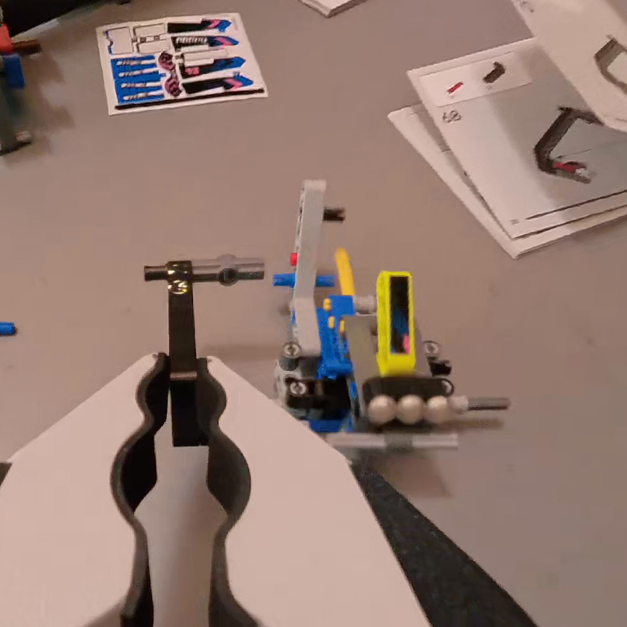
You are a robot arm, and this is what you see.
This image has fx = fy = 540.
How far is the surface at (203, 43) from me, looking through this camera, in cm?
I'd say 33.5 centimeters.
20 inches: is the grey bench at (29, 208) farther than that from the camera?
no
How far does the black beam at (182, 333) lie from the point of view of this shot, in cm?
Close to 15.2 centimeters.
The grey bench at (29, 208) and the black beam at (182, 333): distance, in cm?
14.2 centimeters
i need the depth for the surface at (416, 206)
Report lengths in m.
That's 0.282 meters.
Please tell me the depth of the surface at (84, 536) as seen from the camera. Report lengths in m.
It's 0.071 meters away.
